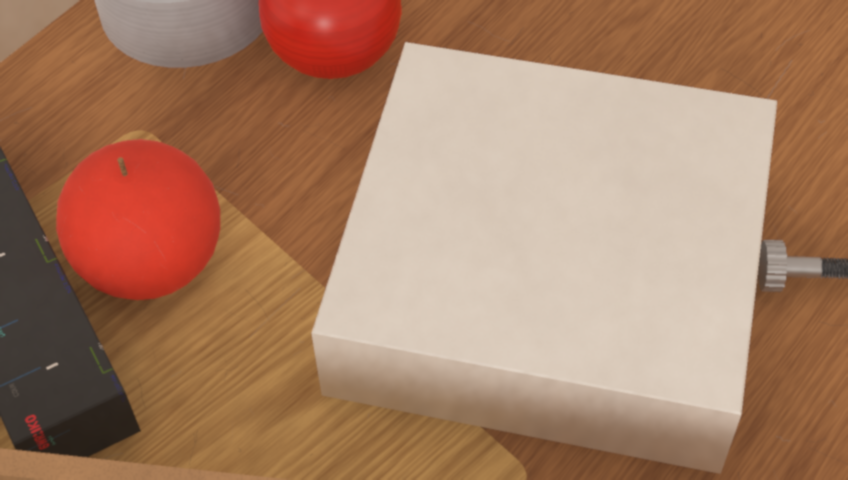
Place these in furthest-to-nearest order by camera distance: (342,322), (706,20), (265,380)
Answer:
1. (706,20)
2. (265,380)
3. (342,322)

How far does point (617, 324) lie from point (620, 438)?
0.05 m

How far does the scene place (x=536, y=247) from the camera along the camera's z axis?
0.61 m

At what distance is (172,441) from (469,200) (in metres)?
0.17

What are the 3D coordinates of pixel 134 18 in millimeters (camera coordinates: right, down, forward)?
(-148, -113, 719)

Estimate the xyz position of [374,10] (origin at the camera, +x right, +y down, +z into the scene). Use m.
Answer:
(-0.024, -0.113, 0.694)

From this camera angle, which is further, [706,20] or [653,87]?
[706,20]

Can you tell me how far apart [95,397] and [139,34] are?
0.22 m

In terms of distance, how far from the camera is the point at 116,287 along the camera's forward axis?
625 mm

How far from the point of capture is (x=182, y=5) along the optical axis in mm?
708

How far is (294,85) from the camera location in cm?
73.6

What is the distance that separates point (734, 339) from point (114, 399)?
0.850 ft

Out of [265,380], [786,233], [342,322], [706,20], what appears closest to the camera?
[342,322]

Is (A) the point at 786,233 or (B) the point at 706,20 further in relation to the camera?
(B) the point at 706,20

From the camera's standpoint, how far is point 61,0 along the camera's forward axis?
1153 millimetres

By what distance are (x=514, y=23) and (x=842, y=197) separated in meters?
0.20

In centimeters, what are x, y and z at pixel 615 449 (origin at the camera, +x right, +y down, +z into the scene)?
(8.3, 9.0, 60.6)

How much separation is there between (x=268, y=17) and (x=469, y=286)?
0.637 feet

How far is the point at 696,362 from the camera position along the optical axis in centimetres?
57.2

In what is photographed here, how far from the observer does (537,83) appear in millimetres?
660

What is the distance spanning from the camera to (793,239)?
0.67m

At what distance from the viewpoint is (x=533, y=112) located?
25.57 inches
